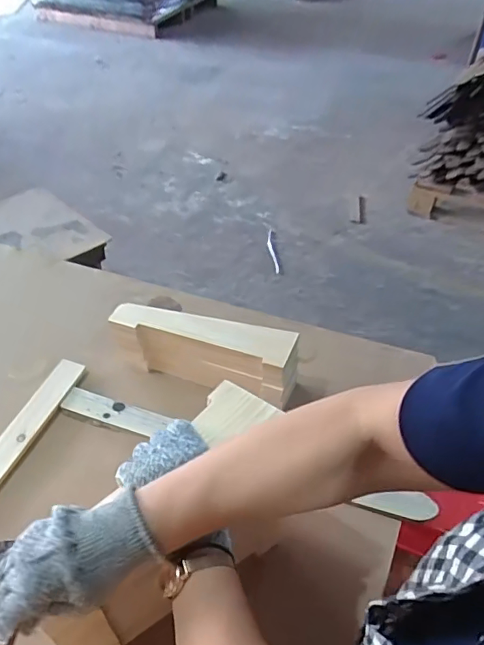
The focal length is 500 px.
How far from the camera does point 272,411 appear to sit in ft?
1.711

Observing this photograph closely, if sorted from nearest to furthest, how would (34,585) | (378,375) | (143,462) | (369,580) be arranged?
(34,585) → (143,462) → (369,580) → (378,375)

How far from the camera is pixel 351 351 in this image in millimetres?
940

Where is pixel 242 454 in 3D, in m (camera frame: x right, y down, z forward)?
(0.000, 0.095, 0.343)

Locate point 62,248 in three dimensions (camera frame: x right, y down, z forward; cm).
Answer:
(-63.9, -23.7, 180.4)

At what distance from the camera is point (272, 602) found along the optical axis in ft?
1.938

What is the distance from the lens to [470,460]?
30.5 centimetres

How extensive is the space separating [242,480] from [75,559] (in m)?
0.132

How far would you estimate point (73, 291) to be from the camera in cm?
107.0

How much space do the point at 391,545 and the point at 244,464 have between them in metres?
0.394

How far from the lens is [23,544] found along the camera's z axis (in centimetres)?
32.8

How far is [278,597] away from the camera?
1.948ft

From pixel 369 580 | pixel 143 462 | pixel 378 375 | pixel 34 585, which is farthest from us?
pixel 378 375

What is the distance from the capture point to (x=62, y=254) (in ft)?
5.899

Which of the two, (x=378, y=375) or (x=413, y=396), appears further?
(x=378, y=375)

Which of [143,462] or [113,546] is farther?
[143,462]

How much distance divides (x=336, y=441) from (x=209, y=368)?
512 mm

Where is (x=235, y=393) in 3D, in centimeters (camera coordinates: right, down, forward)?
(-0.9, 8.1, 53.7)

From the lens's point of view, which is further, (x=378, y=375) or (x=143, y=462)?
(x=378, y=375)

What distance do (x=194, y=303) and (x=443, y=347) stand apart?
1515 millimetres

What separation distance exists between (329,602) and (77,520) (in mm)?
408

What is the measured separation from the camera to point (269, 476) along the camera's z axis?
1.128 feet

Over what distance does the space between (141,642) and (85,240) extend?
4.906ft
